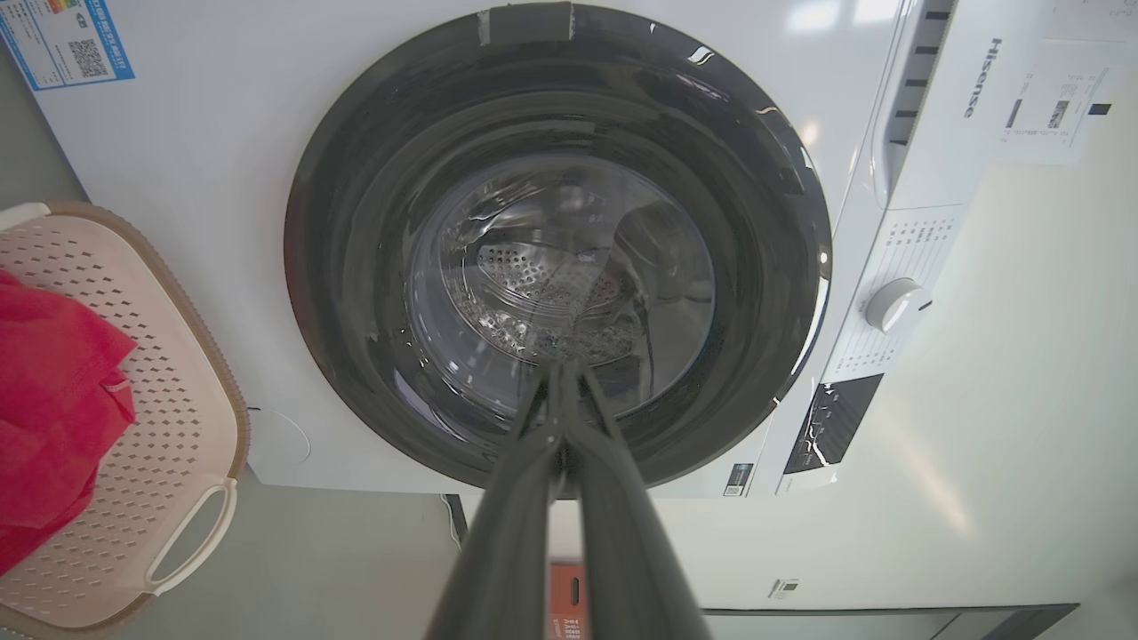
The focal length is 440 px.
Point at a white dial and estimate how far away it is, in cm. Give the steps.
Location: (899, 303)
Endpoints: (878, 329), (916, 283)
Size in pixels = sqrt((916 - 878)**2 + (329 - 283)**2) = 60 px
Real size ~ 5.6 cm
Depth = focal length * real size / size in pixels = 440 * 5.6 / 60 = 41.1 cm
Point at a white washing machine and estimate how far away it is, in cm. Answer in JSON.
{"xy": [452, 189], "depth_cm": 39.6}
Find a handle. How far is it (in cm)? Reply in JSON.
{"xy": [156, 588], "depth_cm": 35.2}
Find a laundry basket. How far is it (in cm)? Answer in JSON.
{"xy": [112, 583], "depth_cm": 34.7}
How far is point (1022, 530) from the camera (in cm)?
75.5
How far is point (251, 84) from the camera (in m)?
0.352
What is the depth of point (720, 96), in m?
0.318
